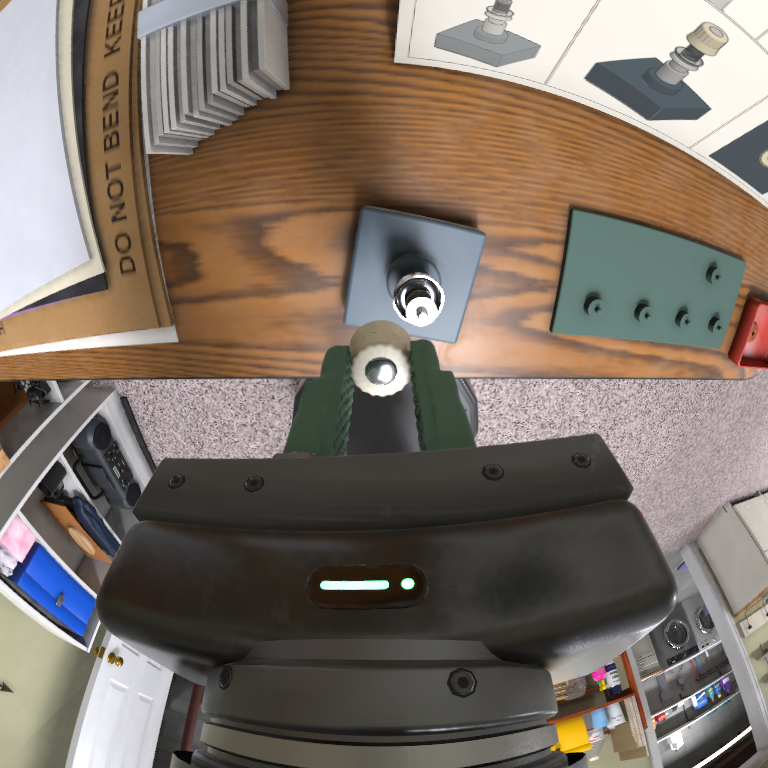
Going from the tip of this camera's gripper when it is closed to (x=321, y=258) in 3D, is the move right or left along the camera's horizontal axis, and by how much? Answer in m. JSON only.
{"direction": "left", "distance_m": 0.047}

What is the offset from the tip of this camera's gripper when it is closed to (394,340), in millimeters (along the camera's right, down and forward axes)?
(6, -9, -9)

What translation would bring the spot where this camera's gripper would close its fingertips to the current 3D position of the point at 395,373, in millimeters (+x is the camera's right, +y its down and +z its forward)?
(6, 6, -8)

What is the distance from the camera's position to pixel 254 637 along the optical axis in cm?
4.3

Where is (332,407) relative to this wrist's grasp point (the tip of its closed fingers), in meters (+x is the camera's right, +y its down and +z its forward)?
(-0.016, 0.018, -0.046)

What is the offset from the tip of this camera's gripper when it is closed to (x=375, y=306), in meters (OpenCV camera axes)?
(-0.005, -0.047, 0.096)

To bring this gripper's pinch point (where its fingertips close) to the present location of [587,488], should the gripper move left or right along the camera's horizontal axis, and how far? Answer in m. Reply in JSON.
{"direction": "right", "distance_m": 0.042}

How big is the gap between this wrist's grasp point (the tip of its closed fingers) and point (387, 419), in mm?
854

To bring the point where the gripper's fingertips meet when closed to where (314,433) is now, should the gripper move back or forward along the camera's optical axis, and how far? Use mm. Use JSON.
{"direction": "back", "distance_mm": 58}

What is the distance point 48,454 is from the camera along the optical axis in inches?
34.43

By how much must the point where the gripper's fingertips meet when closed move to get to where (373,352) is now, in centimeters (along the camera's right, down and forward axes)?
(-0.3, -0.3, -1.3)

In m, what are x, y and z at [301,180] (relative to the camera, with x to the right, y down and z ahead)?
(-0.061, -0.151, 0.233)

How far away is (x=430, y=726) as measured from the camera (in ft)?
0.087

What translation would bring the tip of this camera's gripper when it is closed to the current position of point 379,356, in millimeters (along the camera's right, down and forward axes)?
(-1, -2, -12)

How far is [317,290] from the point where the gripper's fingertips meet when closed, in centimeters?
14.3

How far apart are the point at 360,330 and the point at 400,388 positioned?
3.3 centimetres

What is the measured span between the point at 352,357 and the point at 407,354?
2.4cm

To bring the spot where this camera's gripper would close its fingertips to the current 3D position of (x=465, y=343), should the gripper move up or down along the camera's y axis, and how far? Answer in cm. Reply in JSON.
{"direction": "up", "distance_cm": 2.5}

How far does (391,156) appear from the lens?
0.224 meters

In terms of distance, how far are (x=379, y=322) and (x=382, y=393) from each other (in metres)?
0.033
